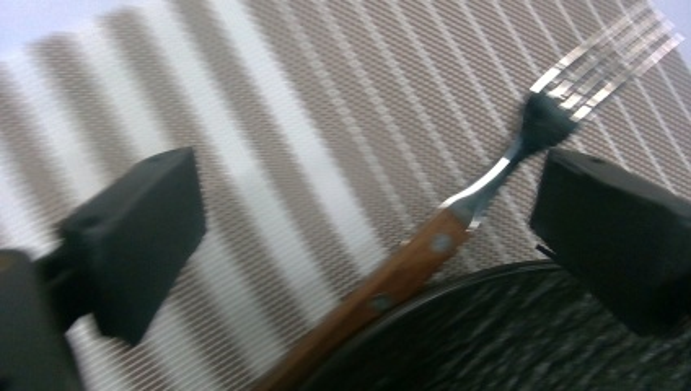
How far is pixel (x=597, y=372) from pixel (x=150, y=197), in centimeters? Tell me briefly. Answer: The actual distance between pixel (x=597, y=372) and pixel (x=150, y=197) is close to 14 centimeters.
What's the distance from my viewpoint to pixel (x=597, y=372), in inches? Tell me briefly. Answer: Seen from the camera, pixel (x=597, y=372) lies at a depth of 4 inches.
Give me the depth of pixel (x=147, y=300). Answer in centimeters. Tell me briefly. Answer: Pixel (x=147, y=300) has a depth from the camera of 7 centimeters.
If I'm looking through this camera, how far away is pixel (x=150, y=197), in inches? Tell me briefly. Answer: The z-distance from the camera to pixel (x=150, y=197) is 3 inches.
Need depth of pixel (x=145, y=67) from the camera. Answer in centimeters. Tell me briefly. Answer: In this image, the depth of pixel (x=145, y=67) is roughly 12 centimeters.
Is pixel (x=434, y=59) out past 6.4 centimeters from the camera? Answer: Yes.
